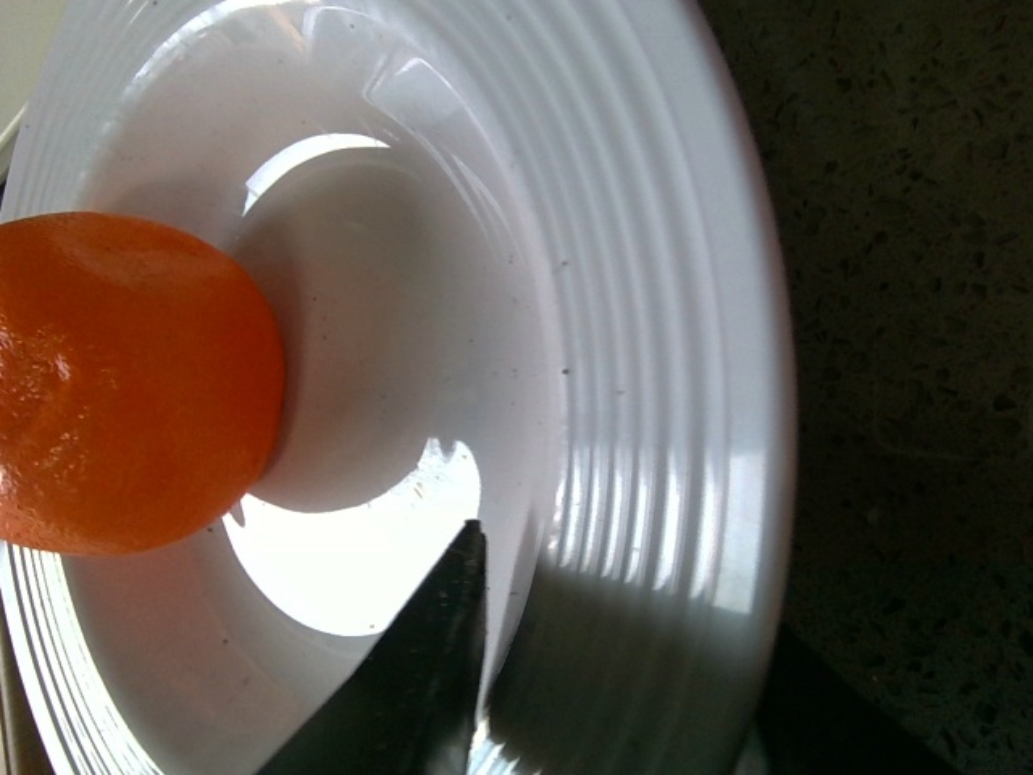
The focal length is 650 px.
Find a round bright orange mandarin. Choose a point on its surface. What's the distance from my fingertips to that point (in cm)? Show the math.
Where the fingertips would meet: pixel (567, 539), depth ≈ 10.0 cm
Round bright orange mandarin: pixel (141, 351), depth ≈ 10.9 cm
Forward = object depth − fingertip depth = 10.9 − 10.0 = 0.9 cm
Right of the fingertips ≈ -7.2 cm
Down from the fingertips ≈ -3.0 cm
Distance = √(forward² + right² + down²) = √(0.9² + (-7.2)² + (-3.0)²) = 7.9 cm
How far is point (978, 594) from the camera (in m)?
0.09
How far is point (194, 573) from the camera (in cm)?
16.0
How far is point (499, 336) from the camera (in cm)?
11.4
